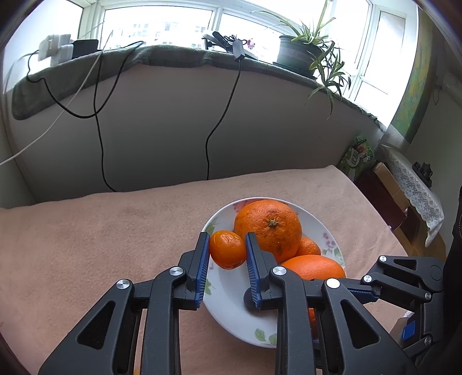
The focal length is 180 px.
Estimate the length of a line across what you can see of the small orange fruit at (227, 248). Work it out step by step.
True size ~ 2.6 cm
Edges: (227, 230), (227, 269)
Apparent size = 269 - 230 = 39 px
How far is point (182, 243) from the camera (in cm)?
19.3
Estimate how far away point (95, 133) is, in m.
0.26
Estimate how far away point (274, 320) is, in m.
0.13
